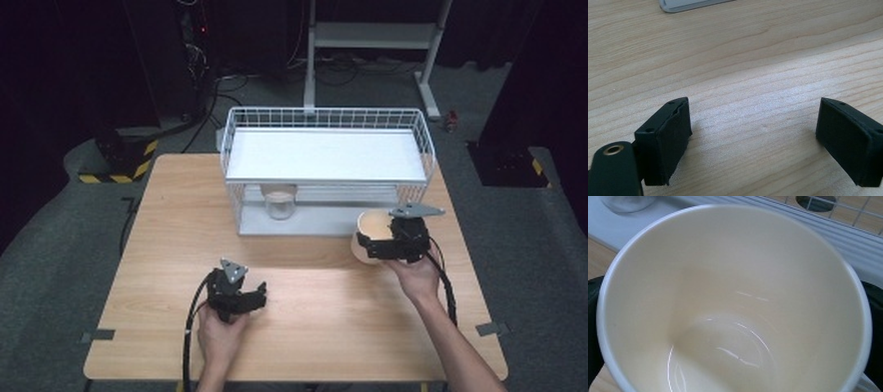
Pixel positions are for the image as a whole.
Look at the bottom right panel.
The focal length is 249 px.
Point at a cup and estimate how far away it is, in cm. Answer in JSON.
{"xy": [737, 284], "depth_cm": 12.2}
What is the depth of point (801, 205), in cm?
30.1
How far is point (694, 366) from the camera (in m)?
0.125
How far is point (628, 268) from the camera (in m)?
0.085
